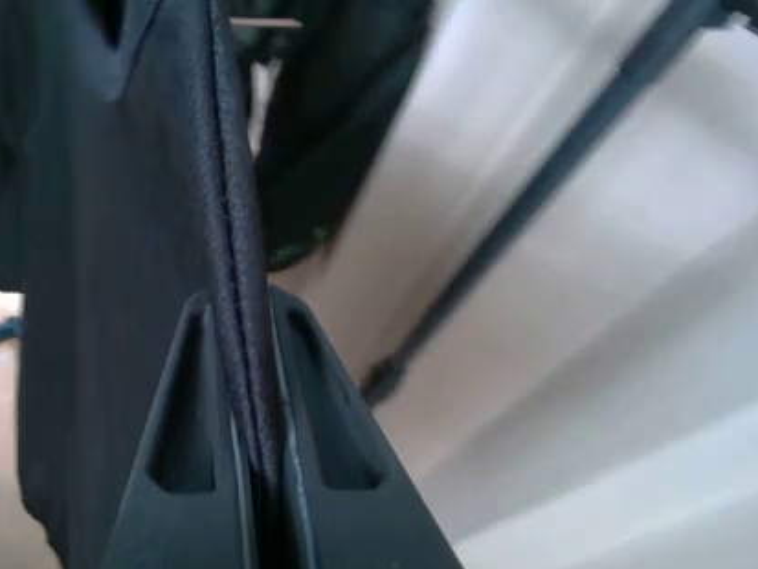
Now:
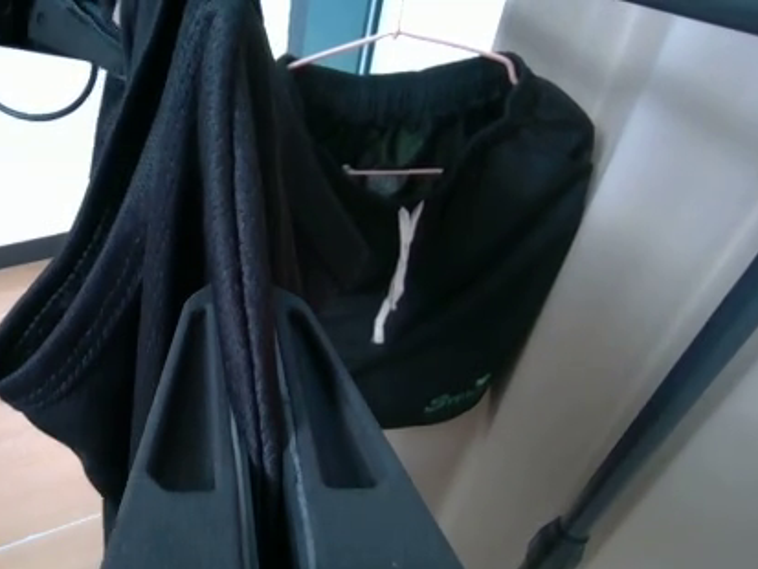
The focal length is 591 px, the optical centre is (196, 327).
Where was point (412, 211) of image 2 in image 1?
[267, 68]
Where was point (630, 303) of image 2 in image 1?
[449, 161]
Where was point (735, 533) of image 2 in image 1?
[502, 349]
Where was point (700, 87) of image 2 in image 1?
out of view
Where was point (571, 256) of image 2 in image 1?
[405, 114]
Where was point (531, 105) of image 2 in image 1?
out of view
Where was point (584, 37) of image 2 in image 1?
out of view
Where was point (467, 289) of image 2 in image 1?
[313, 146]
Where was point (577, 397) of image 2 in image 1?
[398, 245]
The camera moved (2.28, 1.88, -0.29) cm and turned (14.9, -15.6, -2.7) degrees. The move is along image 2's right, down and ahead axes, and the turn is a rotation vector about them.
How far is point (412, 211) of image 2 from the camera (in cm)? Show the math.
In image 1: (267, 68)
Lens distortion: small
Without the rotation = (267, 68) rotated by (-14.9, 15.6, 2.7) degrees = (437, 232)
Shift in x = 437 - 412 = 25 px
Pixels from centre = 437 - 196 = 241 px
Depth = (focal length · move right - pixels from centre · move ahead) / shift = (591 · 2.28 - 241 · (-0.29)) / 25 = (1347.48 - (-69.89)) / 25 = 1417.37 / 25 = 56.7 cm
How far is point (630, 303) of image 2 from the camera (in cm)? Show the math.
In image 1: (449, 161)
Lens distortion: too large to triangulate
Estimated depth ≈ 59.1 cm
